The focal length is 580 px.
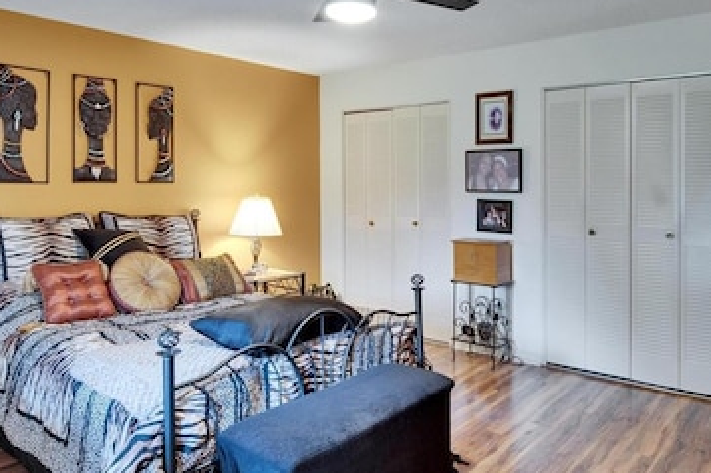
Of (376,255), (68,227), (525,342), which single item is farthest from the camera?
(376,255)

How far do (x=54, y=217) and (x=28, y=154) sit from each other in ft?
1.38

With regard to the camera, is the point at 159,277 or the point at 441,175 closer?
the point at 159,277

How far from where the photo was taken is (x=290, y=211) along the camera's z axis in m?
5.40

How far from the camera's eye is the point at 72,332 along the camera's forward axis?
2817 millimetres

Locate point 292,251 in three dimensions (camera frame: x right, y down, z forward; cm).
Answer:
(-56, 12, 546)

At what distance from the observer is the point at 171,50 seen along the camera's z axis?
4376mm

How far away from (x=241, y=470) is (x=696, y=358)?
9.85ft

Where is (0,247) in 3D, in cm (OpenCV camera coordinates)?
(-199, 5, 344)

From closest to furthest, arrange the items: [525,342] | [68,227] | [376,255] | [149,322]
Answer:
[149,322] → [68,227] → [525,342] → [376,255]

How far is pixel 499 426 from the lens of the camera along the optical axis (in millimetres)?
3348

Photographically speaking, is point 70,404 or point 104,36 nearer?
point 70,404

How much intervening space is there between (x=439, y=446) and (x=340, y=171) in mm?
3343

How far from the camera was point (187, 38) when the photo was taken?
13.7 ft

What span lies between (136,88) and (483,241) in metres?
2.79

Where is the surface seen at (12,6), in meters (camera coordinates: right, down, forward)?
(-2.00, -1.36, 3.48)

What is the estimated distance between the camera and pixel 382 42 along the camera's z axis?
427cm

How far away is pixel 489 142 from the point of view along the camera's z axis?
4.50 metres

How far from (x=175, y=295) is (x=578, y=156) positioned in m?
2.84

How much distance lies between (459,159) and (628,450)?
2.47 metres

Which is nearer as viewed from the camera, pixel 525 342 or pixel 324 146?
pixel 525 342

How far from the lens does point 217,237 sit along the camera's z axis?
188 inches

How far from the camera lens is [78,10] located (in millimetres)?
3521
